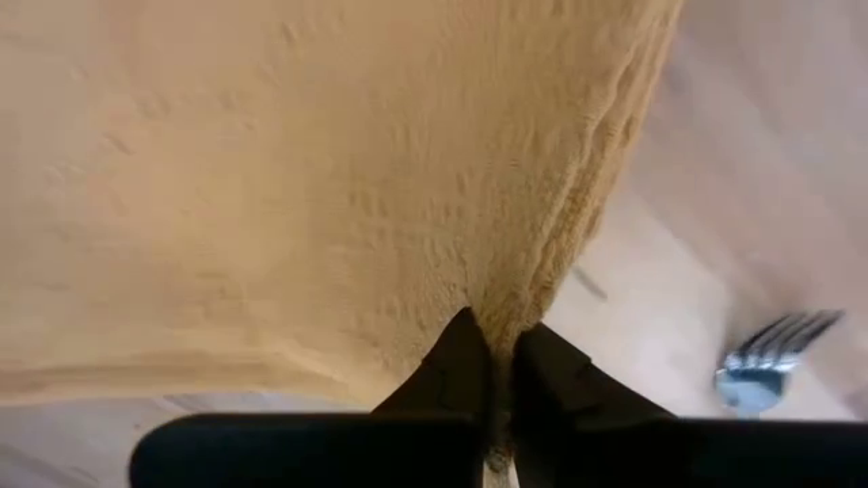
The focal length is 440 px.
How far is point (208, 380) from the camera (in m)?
0.204
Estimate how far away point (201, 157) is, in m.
0.161
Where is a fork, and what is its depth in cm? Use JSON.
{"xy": [773, 363], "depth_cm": 18.8}
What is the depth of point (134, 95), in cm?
15.2
